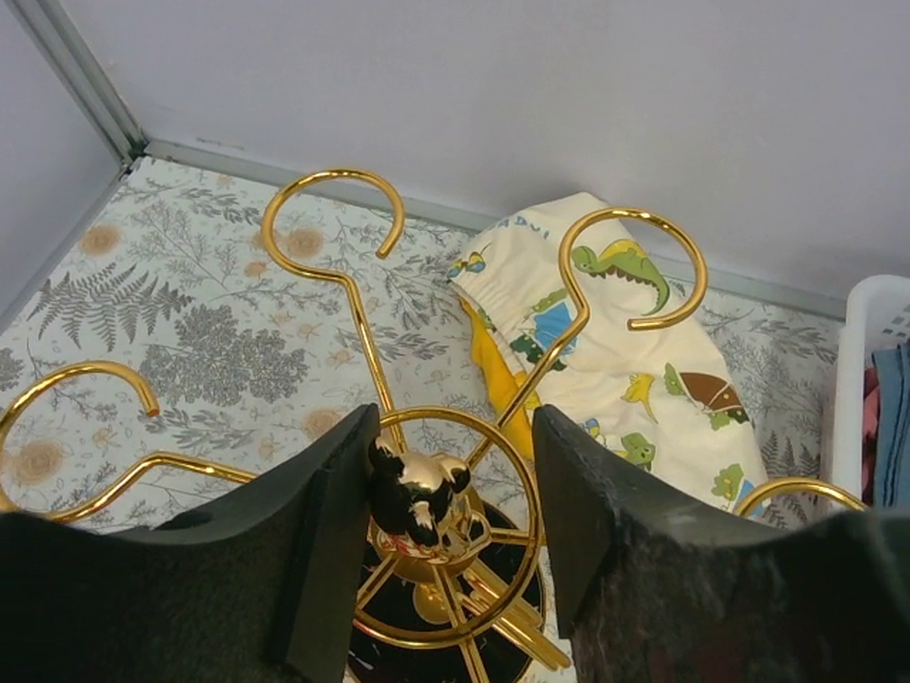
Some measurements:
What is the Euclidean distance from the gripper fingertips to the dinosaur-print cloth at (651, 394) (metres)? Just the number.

0.339

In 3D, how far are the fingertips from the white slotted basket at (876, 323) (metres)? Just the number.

0.447

